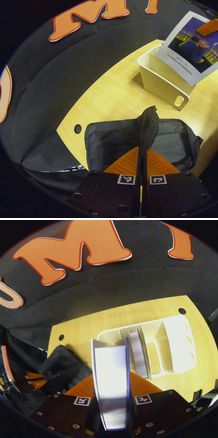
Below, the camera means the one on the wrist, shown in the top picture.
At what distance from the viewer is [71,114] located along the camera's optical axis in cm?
57.1

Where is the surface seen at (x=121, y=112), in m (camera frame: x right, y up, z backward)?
(0.059, -0.017, -0.447)

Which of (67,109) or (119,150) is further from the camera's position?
(67,109)

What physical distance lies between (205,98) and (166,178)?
51.1cm

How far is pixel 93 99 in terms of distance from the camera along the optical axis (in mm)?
545

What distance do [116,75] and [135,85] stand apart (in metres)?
0.156

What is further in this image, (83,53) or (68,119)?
(68,119)

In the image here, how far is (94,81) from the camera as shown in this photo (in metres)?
0.581

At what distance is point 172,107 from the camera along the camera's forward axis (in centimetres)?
35.8

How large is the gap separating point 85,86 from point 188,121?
22.71 inches

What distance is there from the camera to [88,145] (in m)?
0.343

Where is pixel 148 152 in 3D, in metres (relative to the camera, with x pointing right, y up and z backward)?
(0.049, -0.068, -0.111)

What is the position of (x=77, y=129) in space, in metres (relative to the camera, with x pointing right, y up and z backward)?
(-0.180, -0.126, -0.511)

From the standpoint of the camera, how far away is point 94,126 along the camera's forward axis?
14.66 inches

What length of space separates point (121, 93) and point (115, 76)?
14.7 cm

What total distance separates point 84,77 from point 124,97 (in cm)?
25.3

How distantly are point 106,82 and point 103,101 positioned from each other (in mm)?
145

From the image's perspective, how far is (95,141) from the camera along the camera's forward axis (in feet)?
1.135

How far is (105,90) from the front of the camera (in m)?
0.535

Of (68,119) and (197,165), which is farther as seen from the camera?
(68,119)

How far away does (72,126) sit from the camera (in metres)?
0.536
